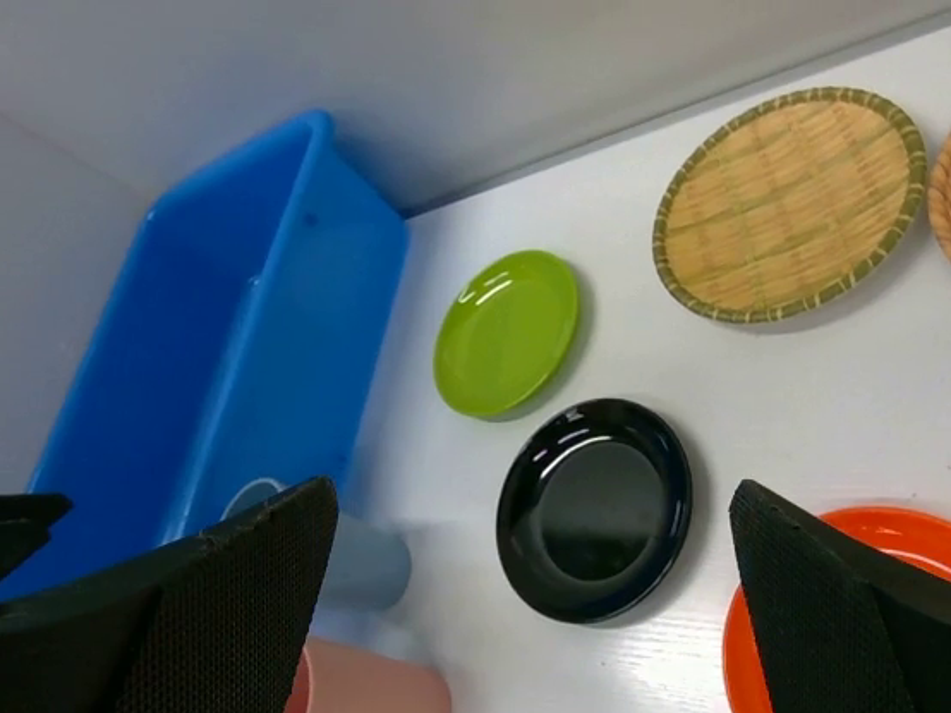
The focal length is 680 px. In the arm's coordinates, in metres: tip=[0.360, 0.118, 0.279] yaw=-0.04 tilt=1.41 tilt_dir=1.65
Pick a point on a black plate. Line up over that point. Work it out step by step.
Black plate: at (594, 514)
Spot straight below the gripper: (852, 651)
Error right in the image ~ -0.144 m
Error up in the image ~ 0.098 m
Image right, in the arm's axes = (cos(yaw), sin(yaw)) = (cos(-0.04), sin(-0.04)) = (0.999, -0.040)
Image up, in the arm's axes = (-sin(yaw), cos(yaw)) = (0.040, 0.999)
Move = error right * image right + error up * image up = -0.144 * (0.999, -0.040) + 0.098 * (0.040, 0.999) = (-0.140, 0.104) m
Target = tip + move = (0.360, 0.118) + (-0.140, 0.104) = (0.220, 0.222) m
Length of the move = sqrt((-0.140)**2 + 0.104**2) = 0.174 m
Already lined up (within 0.02 m)? 0.174 >= 0.02, so no
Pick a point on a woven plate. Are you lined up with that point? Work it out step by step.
Woven plate: at (800, 196)
Spot straight below the gripper: (852, 651)
Error right in the image ~ 0.028 m, after correcting for the viewing angle (in raw pixels, the point is left of the landing spot)
Error up in the image ~ 0.283 m
Image right, in the arm's axes = (cos(yaw), sin(yaw)) = (cos(-0.04), sin(-0.04)) = (0.999, -0.040)
Image up, in the arm's axes = (-sin(yaw), cos(yaw)) = (0.040, 0.999)
Move = error right * image right + error up * image up = 0.028 * (0.999, -0.040) + 0.283 * (0.040, 0.999) = (0.039, 0.282) m
Target = tip + move = (0.360, 0.118) + (0.039, 0.282) = (0.399, 0.400) m
Length of the move = sqrt(0.039**2 + 0.282**2) = 0.285 m
Lined up (within 0.02 m)? 0.285 >= 0.02, so no
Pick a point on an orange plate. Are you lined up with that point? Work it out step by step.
Orange plate: at (922, 540)
Spot straight below the gripper: (852, 651)
Error right in the image ~ 0.045 m
Error up in the image ~ 0.046 m
Image right, in the arm's axes = (cos(yaw), sin(yaw)) = (cos(-0.04), sin(-0.04)) = (0.999, -0.040)
Image up, in the arm's axes = (-sin(yaw), cos(yaw)) = (0.040, 0.999)
Move = error right * image right + error up * image up = 0.045 * (0.999, -0.040) + 0.046 * (0.040, 0.999) = (0.047, 0.044) m
Target = tip + move = (0.360, 0.118) + (0.047, 0.044) = (0.407, 0.162) m
Length of the move = sqrt(0.047**2 + 0.044**2) = 0.064 m
Lined up (within 0.02 m)? 0.064 >= 0.02, so no
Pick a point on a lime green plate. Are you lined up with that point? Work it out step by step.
Lime green plate: at (505, 335)
Spot straight below the gripper: (852, 651)
Error right in the image ~ -0.223 m
Error up in the image ~ 0.269 m
Image right, in the arm's axes = (cos(yaw), sin(yaw)) = (cos(-0.04), sin(-0.04)) = (0.999, -0.040)
Image up, in the arm's axes = (-sin(yaw), cos(yaw)) = (0.040, 0.999)
Move = error right * image right + error up * image up = -0.223 * (0.999, -0.040) + 0.269 * (0.040, 0.999) = (-0.212, 0.278) m
Target = tip + move = (0.360, 0.118) + (-0.212, 0.278) = (0.148, 0.396) m
Length of the move = sqrt((-0.212)**2 + 0.278**2) = 0.350 m
Lined up (within 0.02 m)? 0.350 >= 0.02, so no
